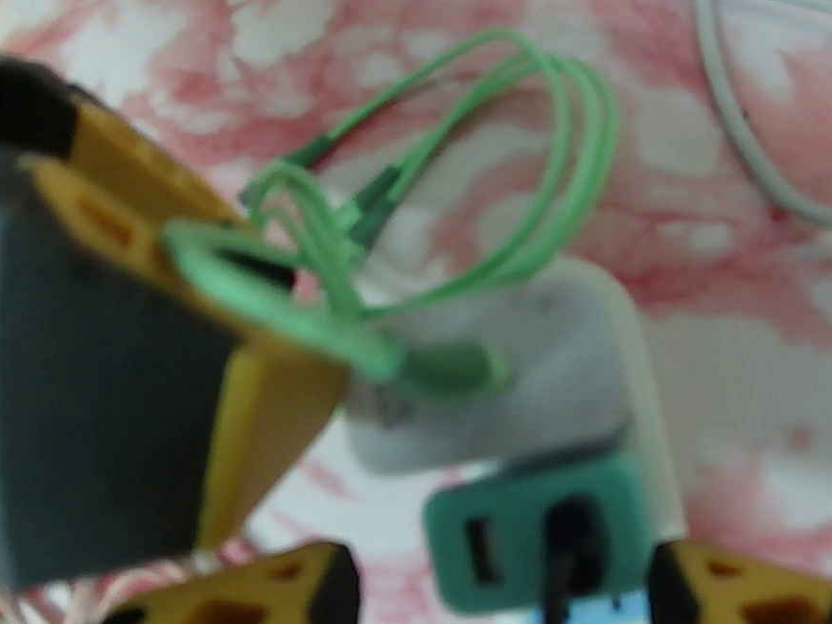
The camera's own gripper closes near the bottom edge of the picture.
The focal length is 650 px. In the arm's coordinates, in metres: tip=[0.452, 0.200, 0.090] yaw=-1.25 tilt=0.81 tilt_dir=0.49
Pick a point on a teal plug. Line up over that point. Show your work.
Teal plug: at (514, 506)
Going straight down, the gripper lands at: (530, 573)
Gap right in the picture ≈ -0.002 m
Gap up in the picture ≈ 0.012 m
Picture right, in the arm's axes = (cos(yaw), sin(yaw)) = (cos(-1.25), sin(-1.25)) = (0.315, -0.949)
Picture up, in the arm's axes = (-sin(yaw), cos(yaw)) = (0.949, 0.315)
Move = gap right * picture right + gap up * picture up = -0.002 * (0.315, -0.949) + 0.012 * (0.949, 0.315) = (0.011, 0.006) m
New position = tip + move = (0.452, 0.200) + (0.011, 0.006) = (0.463, 0.206) m
Length of the move = sqrt(0.011^2 + 0.006^2) = 0.013 m
Lined up before the move (within 0.02 m)? 0.013 < 0.02, so yes
